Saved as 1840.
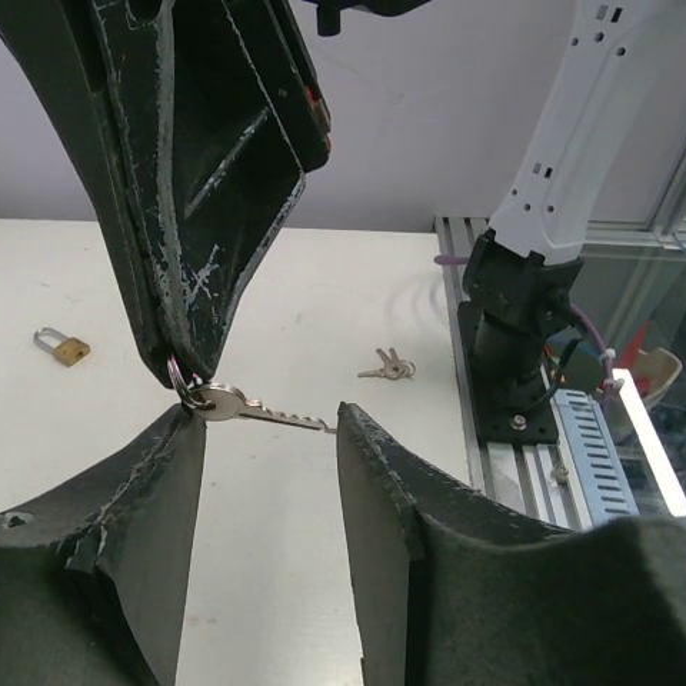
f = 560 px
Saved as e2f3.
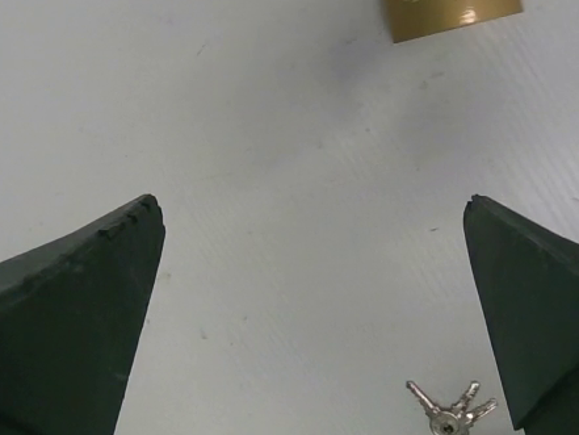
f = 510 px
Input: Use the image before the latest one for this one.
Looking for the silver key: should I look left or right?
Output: Left.
